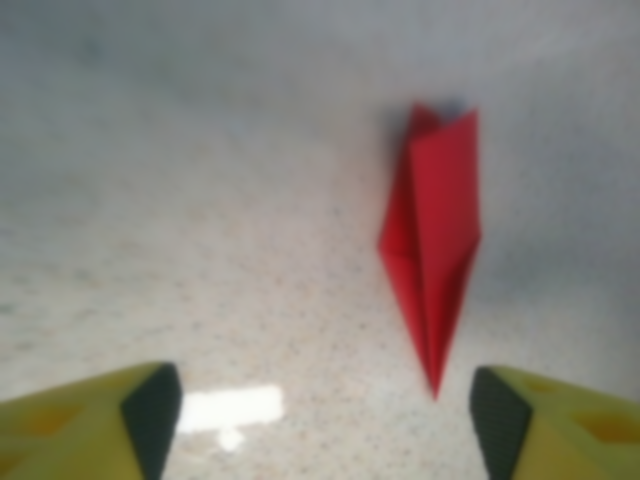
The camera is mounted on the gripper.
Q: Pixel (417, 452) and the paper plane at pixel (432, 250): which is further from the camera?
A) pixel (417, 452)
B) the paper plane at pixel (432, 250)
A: A
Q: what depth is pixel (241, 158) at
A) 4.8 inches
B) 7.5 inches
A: B
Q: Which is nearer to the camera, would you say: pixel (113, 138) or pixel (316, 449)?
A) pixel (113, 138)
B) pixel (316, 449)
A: A
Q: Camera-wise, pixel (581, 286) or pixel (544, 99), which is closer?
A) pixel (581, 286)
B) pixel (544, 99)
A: B
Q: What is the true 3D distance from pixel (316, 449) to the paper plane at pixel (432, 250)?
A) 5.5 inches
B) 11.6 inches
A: A
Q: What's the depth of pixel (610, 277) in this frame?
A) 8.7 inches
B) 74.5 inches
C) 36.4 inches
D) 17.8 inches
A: D
